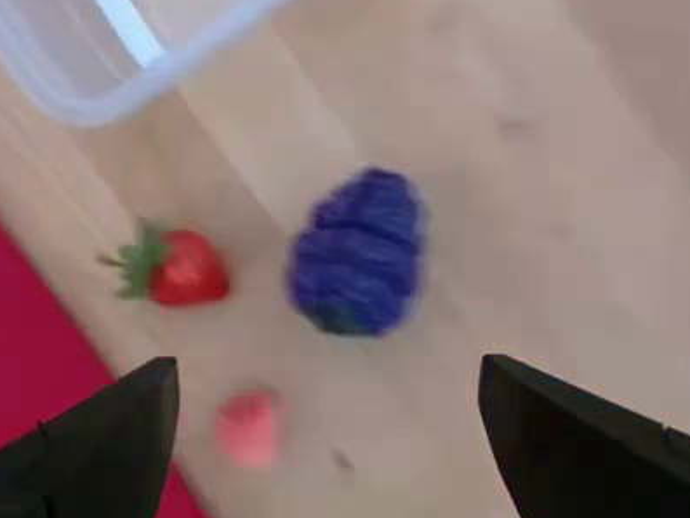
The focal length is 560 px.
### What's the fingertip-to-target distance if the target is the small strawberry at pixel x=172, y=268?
The fingertips are 4.6 inches from the small strawberry at pixel x=172, y=268.

